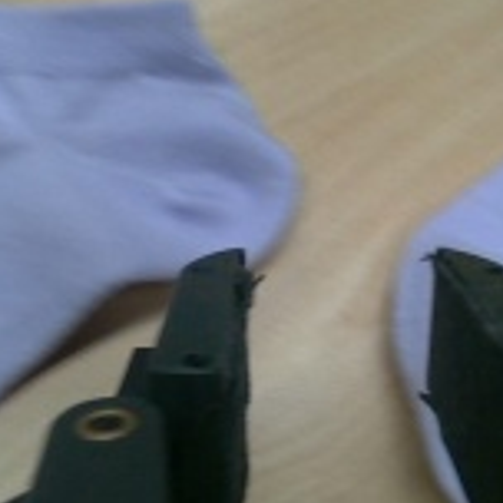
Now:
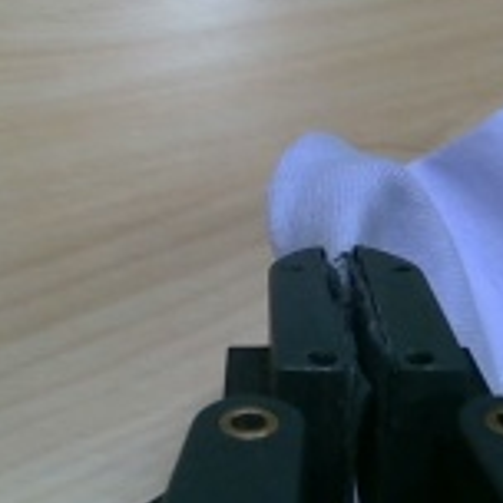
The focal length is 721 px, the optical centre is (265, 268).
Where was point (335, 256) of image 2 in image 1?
moved
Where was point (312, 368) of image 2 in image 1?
on the gripper
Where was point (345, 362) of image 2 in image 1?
on the gripper
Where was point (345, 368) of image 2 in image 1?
on the gripper
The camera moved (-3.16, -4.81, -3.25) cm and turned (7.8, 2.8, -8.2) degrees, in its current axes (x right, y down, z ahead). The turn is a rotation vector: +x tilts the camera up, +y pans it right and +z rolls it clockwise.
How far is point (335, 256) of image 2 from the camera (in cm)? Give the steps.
In image 1: it moved, so can't triangulate
Depth by eye ≈ 12.4 cm
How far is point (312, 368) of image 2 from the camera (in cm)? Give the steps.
In image 1: it moves with the camera, so can't triangulate
Depth by eye ≈ 7.9 cm
